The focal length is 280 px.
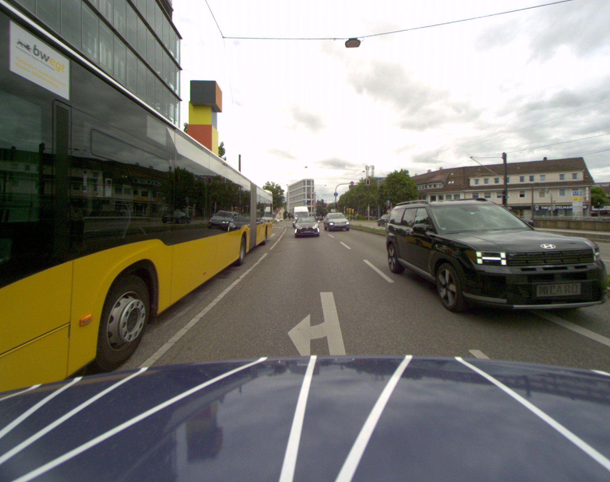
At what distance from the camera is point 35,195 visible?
1970 millimetres

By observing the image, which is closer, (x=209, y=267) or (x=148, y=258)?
(x=148, y=258)

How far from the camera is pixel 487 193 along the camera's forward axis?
55.4 m

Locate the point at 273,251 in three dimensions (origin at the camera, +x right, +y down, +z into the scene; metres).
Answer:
(-1.38, 0.45, 13.02)

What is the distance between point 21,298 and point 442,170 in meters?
73.4

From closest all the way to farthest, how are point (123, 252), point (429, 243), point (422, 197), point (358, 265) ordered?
point (123, 252) → point (429, 243) → point (358, 265) → point (422, 197)

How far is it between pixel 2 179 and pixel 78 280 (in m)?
0.92

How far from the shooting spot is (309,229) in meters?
18.9

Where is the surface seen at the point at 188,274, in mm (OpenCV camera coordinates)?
(-1839, 522, 4634)

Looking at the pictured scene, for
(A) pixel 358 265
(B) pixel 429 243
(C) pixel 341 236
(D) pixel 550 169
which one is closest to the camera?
(B) pixel 429 243

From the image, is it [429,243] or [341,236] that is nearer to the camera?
[429,243]

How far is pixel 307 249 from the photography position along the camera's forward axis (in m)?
13.6

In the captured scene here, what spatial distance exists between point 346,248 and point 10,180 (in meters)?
12.5

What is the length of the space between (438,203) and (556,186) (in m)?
20.1

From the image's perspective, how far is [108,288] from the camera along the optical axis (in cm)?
275

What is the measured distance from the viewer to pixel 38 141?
1.91 m

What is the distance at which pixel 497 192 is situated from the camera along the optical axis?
5451cm

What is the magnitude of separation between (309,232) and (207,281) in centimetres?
1360

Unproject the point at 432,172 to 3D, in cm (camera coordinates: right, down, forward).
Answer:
(3220, -1720, 6808)

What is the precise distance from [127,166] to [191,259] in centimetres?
169

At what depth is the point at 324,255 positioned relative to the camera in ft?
37.4

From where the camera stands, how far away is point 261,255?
11838mm

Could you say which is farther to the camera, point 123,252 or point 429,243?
point 429,243
